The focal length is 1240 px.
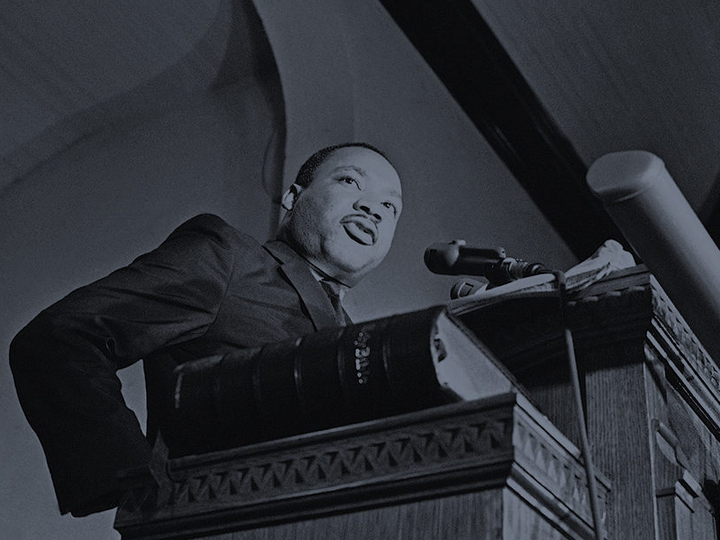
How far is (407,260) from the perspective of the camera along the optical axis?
530 centimetres

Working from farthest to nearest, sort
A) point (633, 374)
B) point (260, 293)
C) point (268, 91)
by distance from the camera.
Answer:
1. point (268, 91)
2. point (260, 293)
3. point (633, 374)

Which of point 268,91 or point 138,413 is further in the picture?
point 268,91

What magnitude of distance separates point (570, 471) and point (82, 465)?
0.44 m

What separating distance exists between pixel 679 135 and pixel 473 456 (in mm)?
6149

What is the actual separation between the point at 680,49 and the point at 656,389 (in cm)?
552

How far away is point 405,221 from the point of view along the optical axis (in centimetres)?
532

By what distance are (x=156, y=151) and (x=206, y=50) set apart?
0.59 metres

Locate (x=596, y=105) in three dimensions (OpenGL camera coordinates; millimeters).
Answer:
(1209, 840, -6392)

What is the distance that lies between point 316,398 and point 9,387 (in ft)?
16.5

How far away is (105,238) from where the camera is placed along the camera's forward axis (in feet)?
19.7

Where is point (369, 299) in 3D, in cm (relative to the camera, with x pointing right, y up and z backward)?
(4, -12, -500)

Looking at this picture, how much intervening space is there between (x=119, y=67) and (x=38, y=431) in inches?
205

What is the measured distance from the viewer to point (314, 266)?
162 centimetres

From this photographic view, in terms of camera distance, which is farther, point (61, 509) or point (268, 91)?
point (268, 91)

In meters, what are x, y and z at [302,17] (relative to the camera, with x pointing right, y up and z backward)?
(-0.25, 1.10, -5.36)

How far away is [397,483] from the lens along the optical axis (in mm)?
924

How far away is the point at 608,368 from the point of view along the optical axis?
1143 millimetres

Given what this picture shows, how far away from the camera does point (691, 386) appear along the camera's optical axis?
1.22 m

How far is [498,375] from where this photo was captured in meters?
1.04

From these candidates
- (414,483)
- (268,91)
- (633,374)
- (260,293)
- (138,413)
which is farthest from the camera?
(268,91)

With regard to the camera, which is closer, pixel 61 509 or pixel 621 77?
pixel 61 509

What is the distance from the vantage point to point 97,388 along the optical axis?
121 cm
